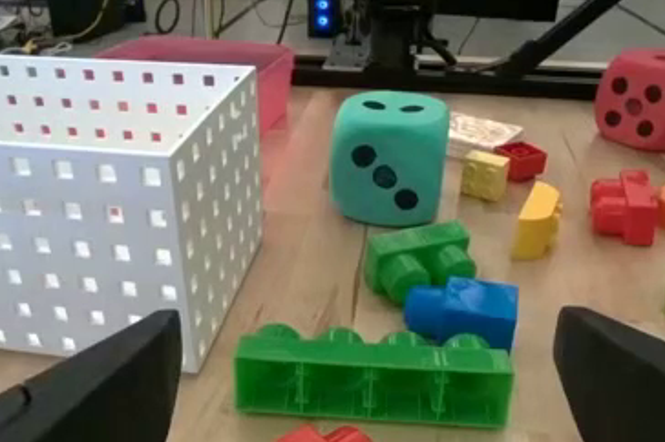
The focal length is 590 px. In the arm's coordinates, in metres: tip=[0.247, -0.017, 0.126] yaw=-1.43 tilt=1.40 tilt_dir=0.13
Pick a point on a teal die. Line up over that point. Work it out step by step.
Teal die: at (390, 157)
Going straight down, the gripper lands: below the picture
Error right in the picture ~ 0.040 m
Error up in the picture ~ 0.293 m
Picture right, in the arm's axes = (cos(yaw), sin(yaw)) = (cos(-1.43), sin(-1.43)) = (0.140, -0.990)
Picture up, in the arm's axes = (-sin(yaw), cos(yaw)) = (0.990, 0.140)
Move = error right * picture right + error up * picture up = 0.040 * (0.140, -0.990) + 0.293 * (0.990, 0.140) = (0.296, 0.001) m
New position = tip + move = (0.247, -0.017) + (0.296, 0.001) = (0.543, -0.016) m
Distance to move = sqrt(0.296**2 + 0.001**2) = 0.296 m
Already lined up (within 0.02 m)? 0.296 >= 0.02, so no
